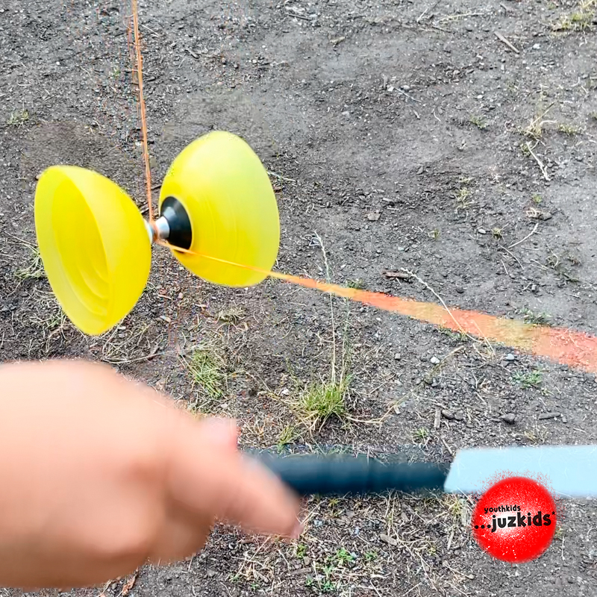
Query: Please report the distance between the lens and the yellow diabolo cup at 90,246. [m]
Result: 0.57 m
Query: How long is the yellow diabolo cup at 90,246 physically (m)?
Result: 0.10 m
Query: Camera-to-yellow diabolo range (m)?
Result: 0.54 m
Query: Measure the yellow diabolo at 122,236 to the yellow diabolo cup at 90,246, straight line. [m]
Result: 0.04 m
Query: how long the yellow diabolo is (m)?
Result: 0.15 m
